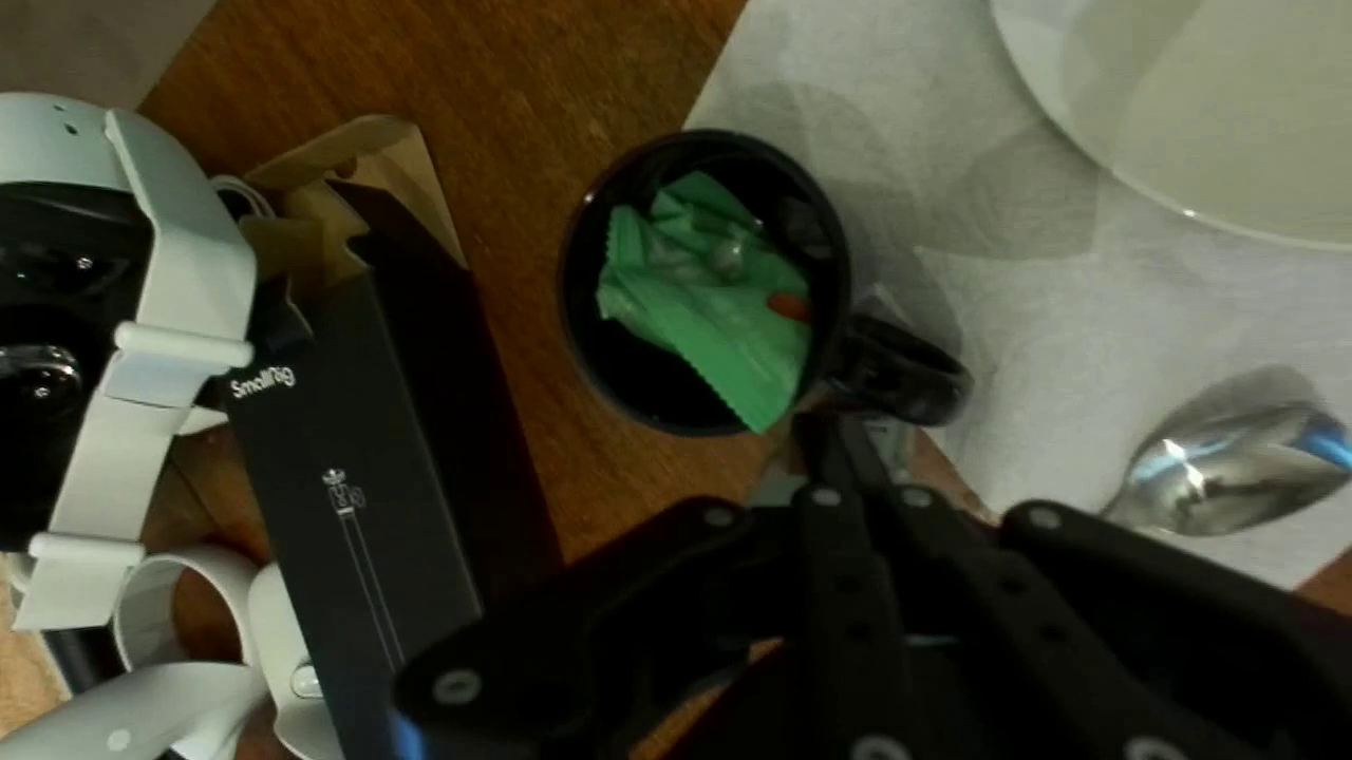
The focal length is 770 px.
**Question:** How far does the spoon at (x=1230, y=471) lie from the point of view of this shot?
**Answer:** 23.8 centimetres, roughly.

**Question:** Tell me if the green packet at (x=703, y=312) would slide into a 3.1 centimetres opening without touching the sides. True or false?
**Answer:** False.

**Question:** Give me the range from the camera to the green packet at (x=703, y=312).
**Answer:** The depth is 21.4 centimetres.

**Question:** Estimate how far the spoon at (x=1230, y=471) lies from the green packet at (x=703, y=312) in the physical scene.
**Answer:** I get 17.0 centimetres.

